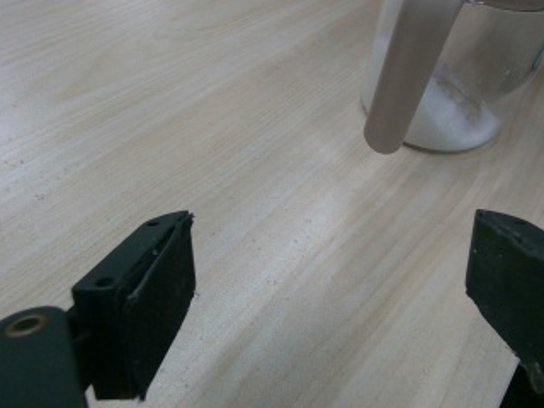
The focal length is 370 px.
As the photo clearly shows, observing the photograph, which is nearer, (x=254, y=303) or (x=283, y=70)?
(x=254, y=303)

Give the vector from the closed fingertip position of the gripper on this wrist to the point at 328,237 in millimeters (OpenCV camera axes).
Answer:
(5, 7, 44)

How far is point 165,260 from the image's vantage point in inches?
3.15

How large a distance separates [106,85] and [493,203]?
0.693ft

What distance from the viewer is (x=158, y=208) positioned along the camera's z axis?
0.538ft

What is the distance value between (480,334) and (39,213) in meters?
0.182

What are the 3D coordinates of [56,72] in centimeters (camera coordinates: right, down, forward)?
(-12.0, -7.4, 21.6)

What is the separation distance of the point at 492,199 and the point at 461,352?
0.258 ft

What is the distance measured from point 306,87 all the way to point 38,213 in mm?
147

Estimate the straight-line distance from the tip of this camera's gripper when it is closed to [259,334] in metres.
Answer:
0.050

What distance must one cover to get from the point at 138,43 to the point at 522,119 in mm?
236

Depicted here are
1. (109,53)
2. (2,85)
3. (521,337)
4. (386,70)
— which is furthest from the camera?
(109,53)

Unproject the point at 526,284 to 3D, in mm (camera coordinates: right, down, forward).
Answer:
(52, 16, 71)

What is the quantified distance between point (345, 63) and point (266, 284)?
0.508 feet

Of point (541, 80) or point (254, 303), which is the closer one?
point (254, 303)

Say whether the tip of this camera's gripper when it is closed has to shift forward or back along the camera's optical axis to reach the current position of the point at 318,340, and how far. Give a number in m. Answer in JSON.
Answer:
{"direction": "forward", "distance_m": 0.019}

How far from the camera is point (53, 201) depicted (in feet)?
0.539

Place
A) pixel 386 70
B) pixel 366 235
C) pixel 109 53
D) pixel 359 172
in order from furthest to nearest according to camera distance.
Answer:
1. pixel 109 53
2. pixel 359 172
3. pixel 366 235
4. pixel 386 70

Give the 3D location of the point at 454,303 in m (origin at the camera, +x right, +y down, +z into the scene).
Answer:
(0.072, 0.039, 0.139)

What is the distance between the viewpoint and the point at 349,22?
259mm

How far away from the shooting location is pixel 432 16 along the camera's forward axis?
0.110 metres

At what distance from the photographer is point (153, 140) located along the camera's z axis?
186 mm

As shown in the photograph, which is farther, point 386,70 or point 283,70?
point 283,70

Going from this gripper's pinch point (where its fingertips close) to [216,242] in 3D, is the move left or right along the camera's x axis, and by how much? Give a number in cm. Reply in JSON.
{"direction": "left", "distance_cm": 4.1}

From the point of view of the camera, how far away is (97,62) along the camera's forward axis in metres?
0.222

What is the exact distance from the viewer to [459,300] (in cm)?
13.9

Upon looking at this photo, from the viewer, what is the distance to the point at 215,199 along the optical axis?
166 millimetres
